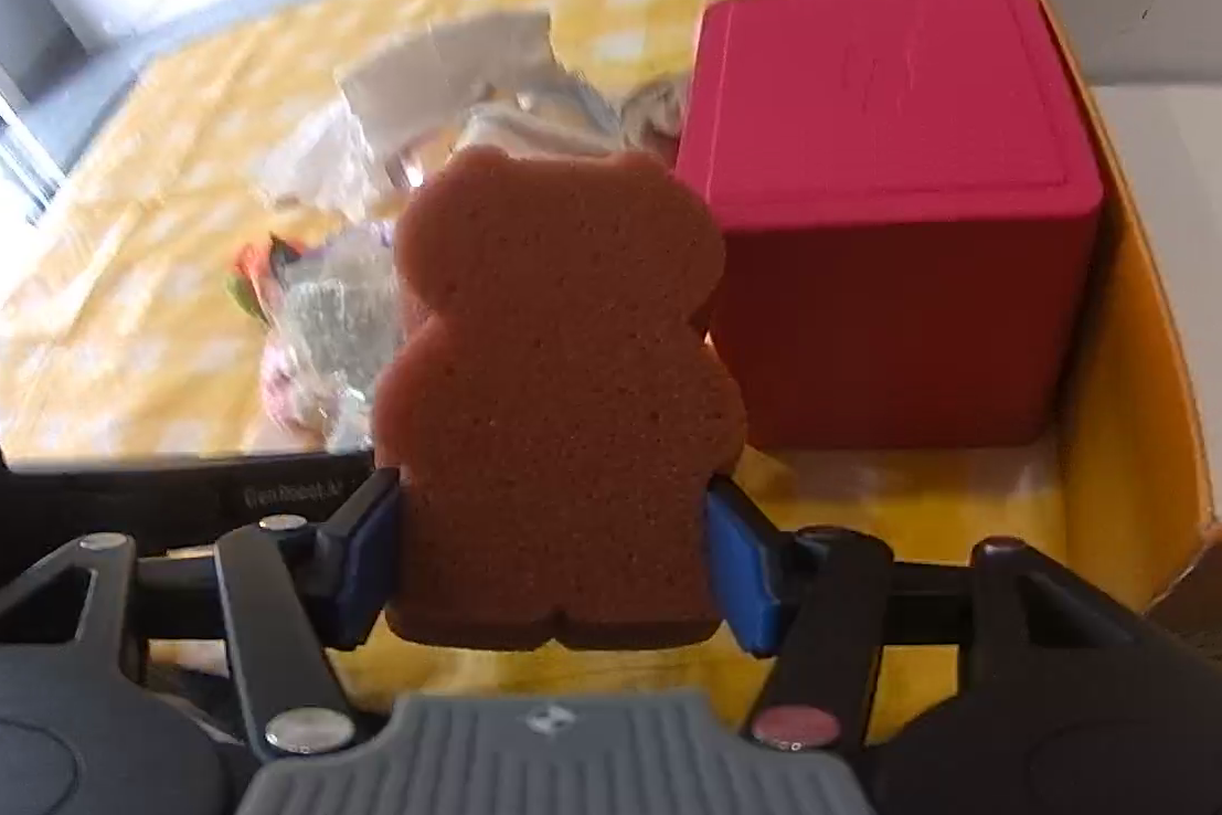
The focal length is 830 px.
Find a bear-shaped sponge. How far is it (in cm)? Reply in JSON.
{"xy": [559, 391], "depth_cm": 12.9}
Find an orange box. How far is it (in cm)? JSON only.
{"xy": [1119, 325], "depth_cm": 17.6}
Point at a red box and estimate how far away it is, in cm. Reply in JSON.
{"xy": [888, 214], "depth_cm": 19.2}
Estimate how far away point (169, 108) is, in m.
0.668
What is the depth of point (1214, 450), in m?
0.218
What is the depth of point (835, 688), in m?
0.063
